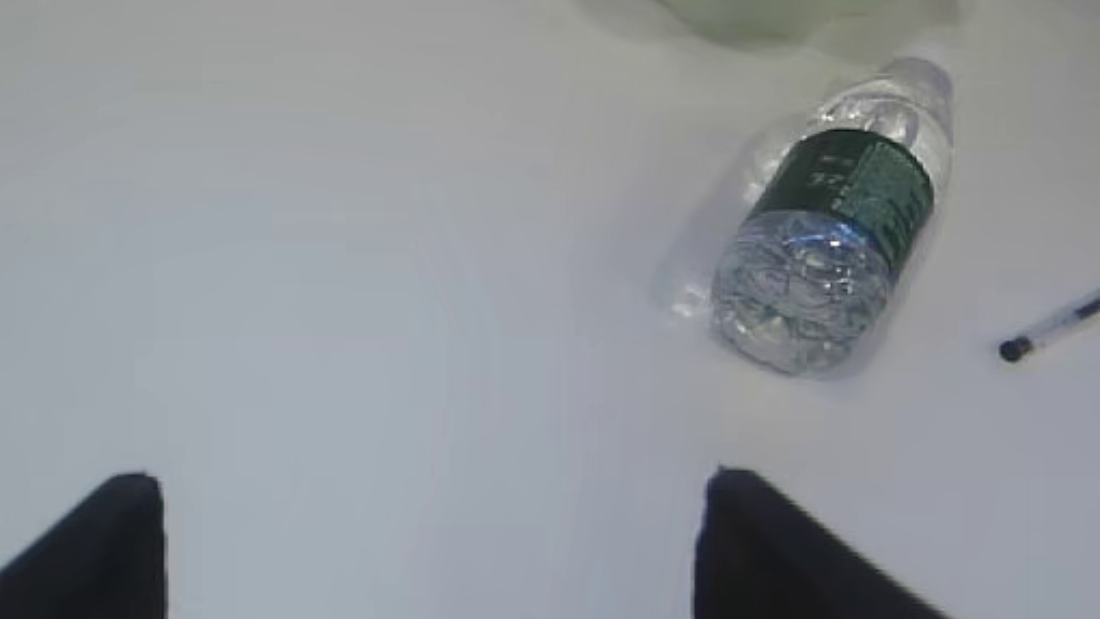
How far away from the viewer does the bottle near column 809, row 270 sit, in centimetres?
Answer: 37.3 centimetres.
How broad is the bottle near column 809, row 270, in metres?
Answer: 0.055 metres.
